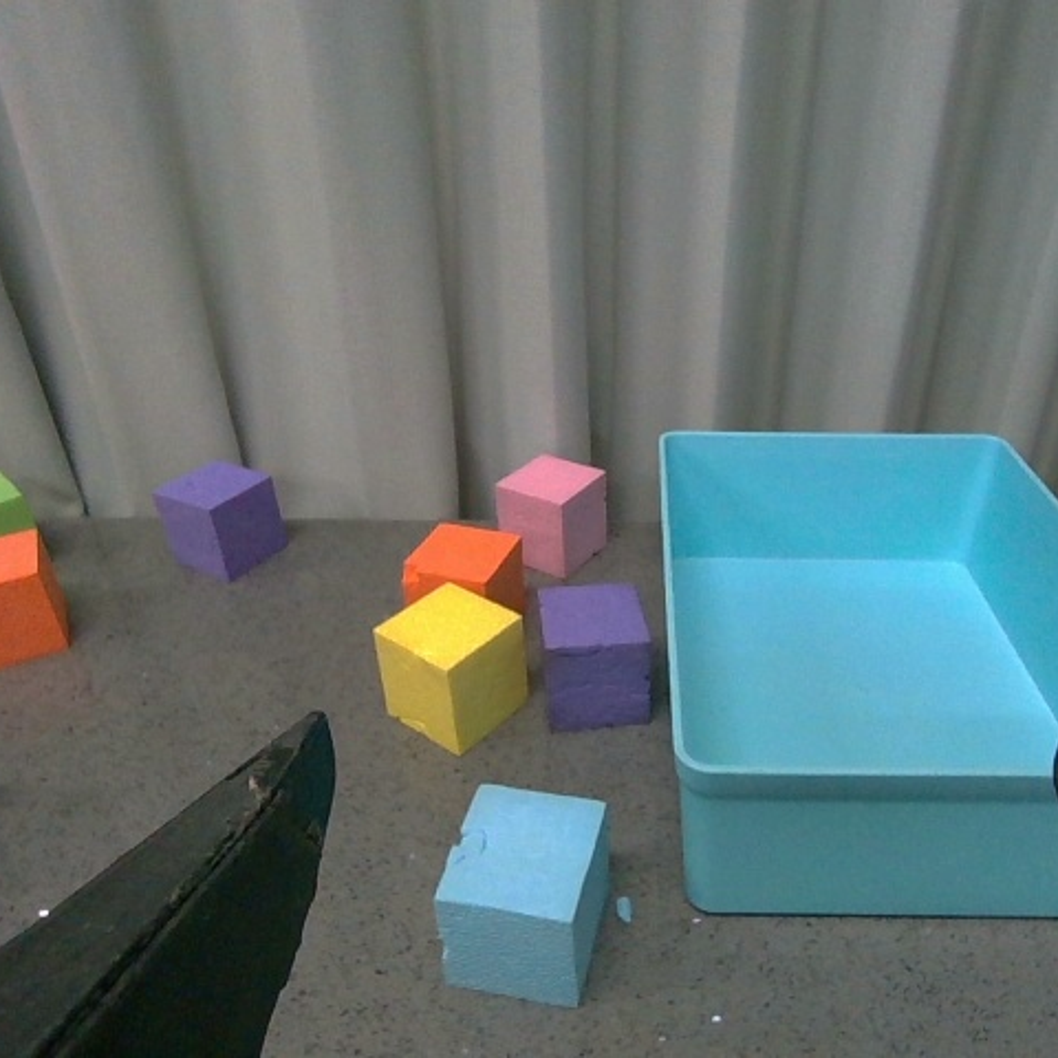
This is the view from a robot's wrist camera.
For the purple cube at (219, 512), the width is 3.3 inches.
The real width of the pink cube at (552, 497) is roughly 3.2 inches.
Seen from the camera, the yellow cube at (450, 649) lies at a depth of 18.6 inches.
